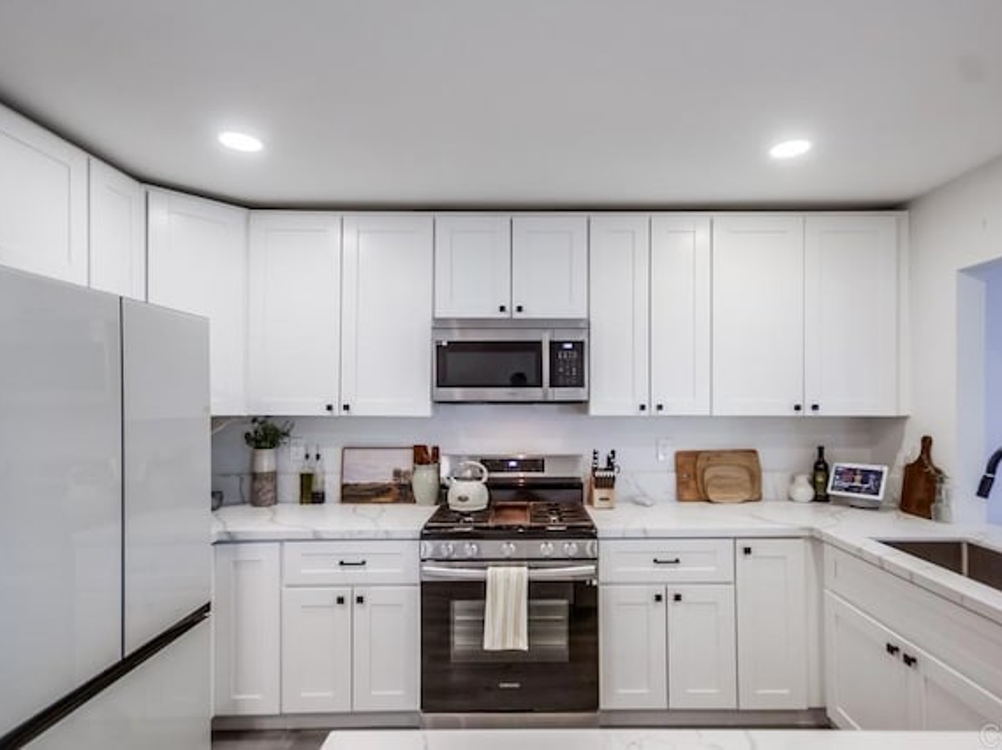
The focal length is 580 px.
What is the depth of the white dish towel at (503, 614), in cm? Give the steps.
Edge pixels: (505, 566), (505, 651)
Real size ≈ 34.9 cm
Size in the image = 651 - 566 = 85 px
Distance = focal length * real size / size in the image = 580 * 34.9 / 85 = 238.1 cm
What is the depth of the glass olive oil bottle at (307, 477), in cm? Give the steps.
Edge pixels: (306, 450), (306, 504)
Real size ≈ 28.7 cm
Size in the image = 504 - 450 = 54 px
Distance = focal length * real size / size in the image = 580 * 28.7 / 54 = 308.3 cm
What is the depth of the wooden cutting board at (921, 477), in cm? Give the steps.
Edge pixels: (925, 434), (915, 516)
Real size ≈ 38.1 cm
Size in the image = sqrt((925 - 915)^2 + (516 - 434)^2) = 83 px
Distance = focal length * real size / size in the image = 580 * 38.1 / 83 = 266.2 cm
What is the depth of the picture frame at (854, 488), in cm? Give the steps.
Edge pixels: (828, 485), (886, 485)
Real size ≈ 29.2 cm
Size in the image = 886 - 828 = 58 px
Distance = focal length * real size / size in the image = 580 * 29.2 / 58 = 292.0 cm
